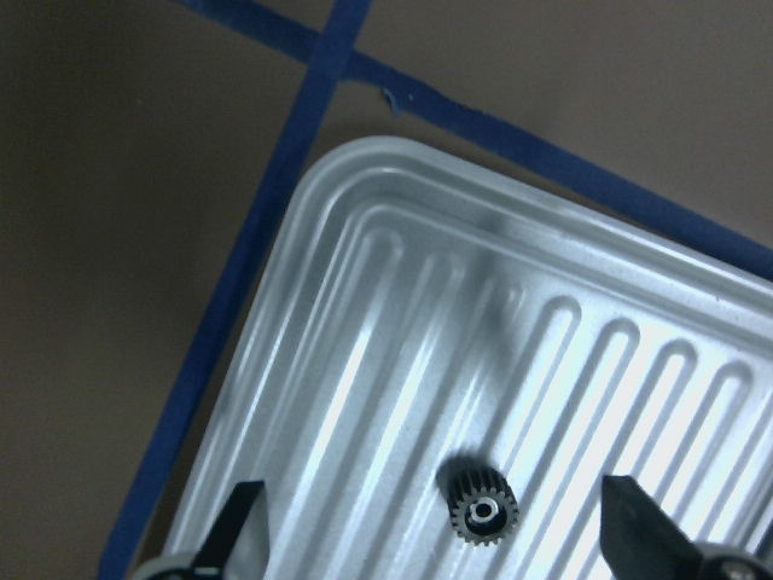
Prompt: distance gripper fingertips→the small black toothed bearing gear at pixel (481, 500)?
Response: 25mm

